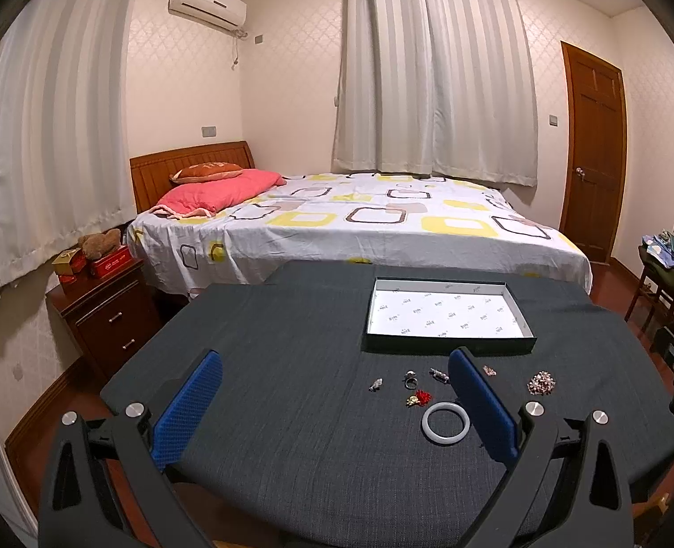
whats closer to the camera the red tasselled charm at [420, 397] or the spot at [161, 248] the red tasselled charm at [420, 397]
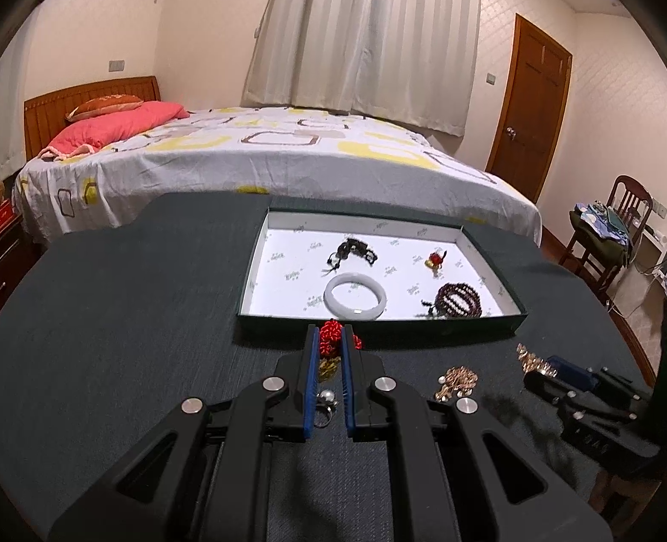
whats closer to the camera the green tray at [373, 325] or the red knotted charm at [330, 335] the red knotted charm
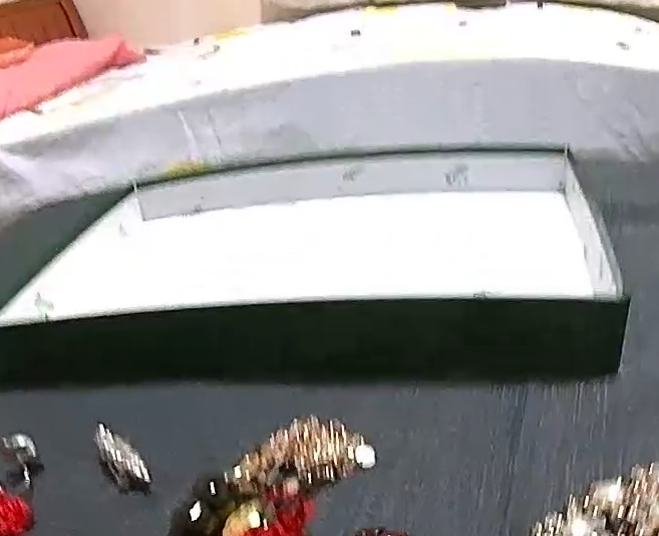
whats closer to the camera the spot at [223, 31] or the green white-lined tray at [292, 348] the green white-lined tray at [292, 348]
